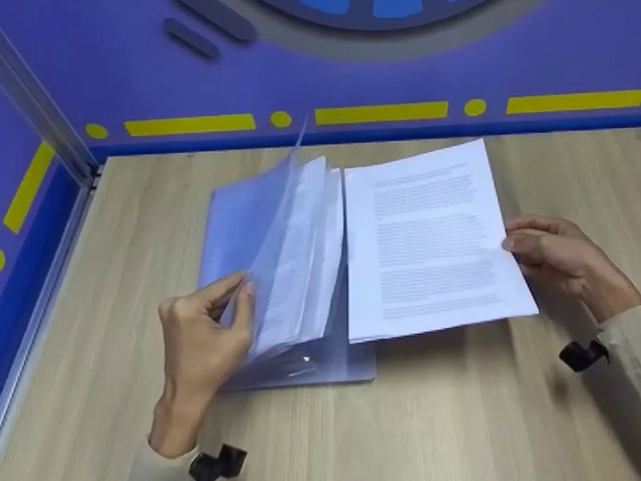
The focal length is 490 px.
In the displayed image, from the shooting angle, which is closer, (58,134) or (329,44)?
(329,44)

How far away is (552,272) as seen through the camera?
0.605 metres

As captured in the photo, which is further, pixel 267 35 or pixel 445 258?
pixel 267 35

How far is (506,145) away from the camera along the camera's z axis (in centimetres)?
79.6

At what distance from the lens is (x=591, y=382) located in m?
0.572

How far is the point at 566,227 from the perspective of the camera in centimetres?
58.0

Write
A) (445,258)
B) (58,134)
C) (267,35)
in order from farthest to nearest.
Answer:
(58,134) > (267,35) > (445,258)

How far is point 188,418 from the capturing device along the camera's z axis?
1.479ft

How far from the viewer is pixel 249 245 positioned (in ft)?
2.255

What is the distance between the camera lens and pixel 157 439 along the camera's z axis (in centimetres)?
45.6

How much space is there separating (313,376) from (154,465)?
8.69 inches

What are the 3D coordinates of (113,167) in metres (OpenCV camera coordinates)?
(-0.357, -0.128, 0.873)

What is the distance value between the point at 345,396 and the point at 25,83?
650mm

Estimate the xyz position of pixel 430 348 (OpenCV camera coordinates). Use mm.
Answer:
(141, 139, 616)

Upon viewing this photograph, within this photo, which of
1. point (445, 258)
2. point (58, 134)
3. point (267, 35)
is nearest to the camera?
point (445, 258)

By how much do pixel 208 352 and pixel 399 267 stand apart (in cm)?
27.5

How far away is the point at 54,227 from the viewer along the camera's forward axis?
850 millimetres

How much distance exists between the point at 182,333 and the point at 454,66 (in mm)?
552

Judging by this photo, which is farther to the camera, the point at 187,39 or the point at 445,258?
the point at 187,39

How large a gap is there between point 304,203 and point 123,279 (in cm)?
29.3

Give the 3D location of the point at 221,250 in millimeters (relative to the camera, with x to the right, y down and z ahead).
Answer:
(-142, 14, 718)

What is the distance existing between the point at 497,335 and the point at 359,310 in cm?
19.0

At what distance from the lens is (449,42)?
0.692m
